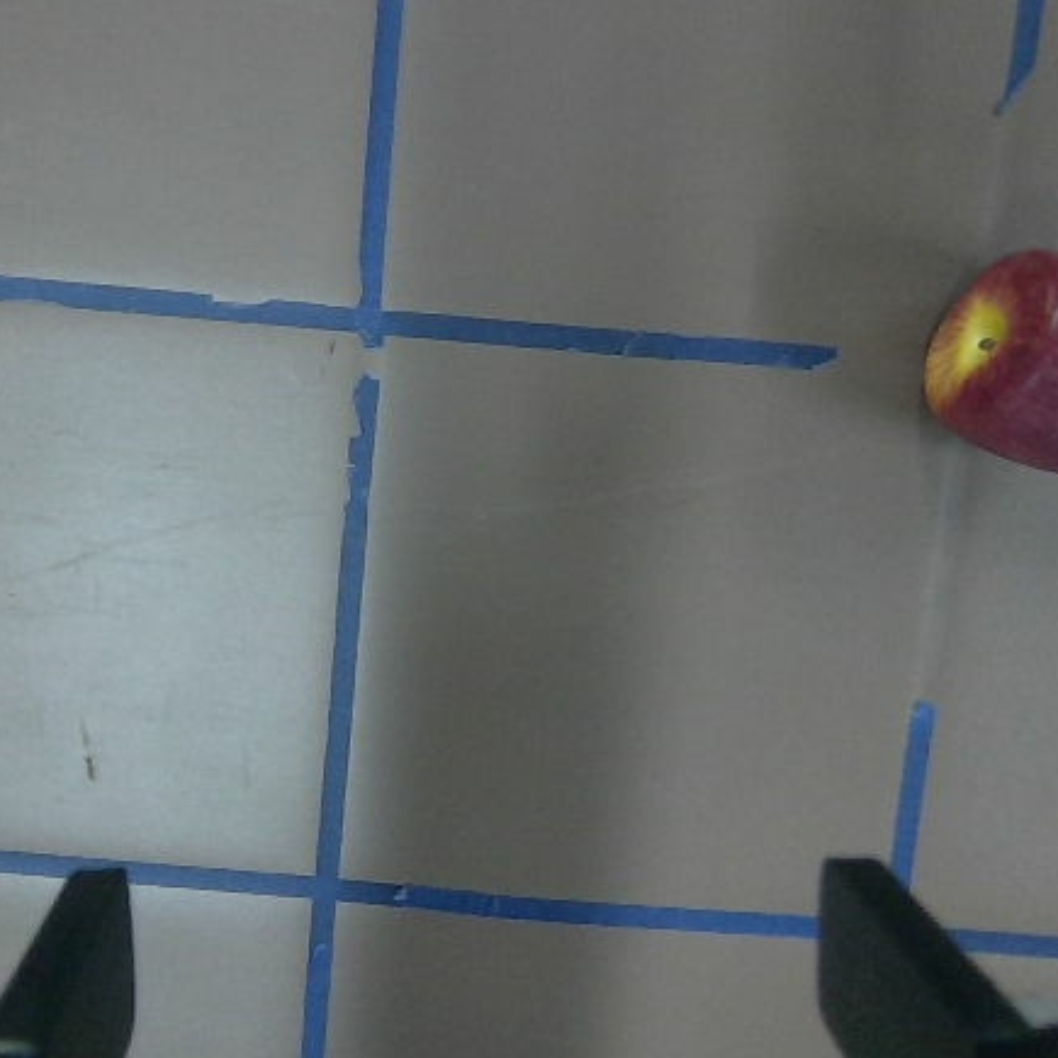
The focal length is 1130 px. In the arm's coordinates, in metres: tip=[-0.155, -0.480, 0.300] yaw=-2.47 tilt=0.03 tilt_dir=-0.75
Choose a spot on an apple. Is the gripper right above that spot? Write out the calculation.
Apple: at (1042, 349)
Where the gripper would land: (420, 559)
Error right in the image ≈ 0.217 m
Error up in the image ≈ 0.080 m
Image right, in the arm's axes = (cos(yaw), sin(yaw)) = (cos(-2.47), sin(-2.47)) = (-0.783, -0.622)
Image up, in the arm's axes = (-sin(yaw), cos(yaw)) = (0.622, -0.783)
Move = error right * image right + error up * image up = 0.217 * (-0.783, -0.622) + 0.080 * (0.622, -0.783) = (-0.120, -0.198) m
Target = tip + move = (-0.155, -0.480) + (-0.120, -0.198) = (-0.275, -0.678) m
Distance to move = sqrt((-0.120)^2 + (-0.198)^2) = 0.232 m
Lined up (within 0.02 m)? 0.232 >= 0.02, so no
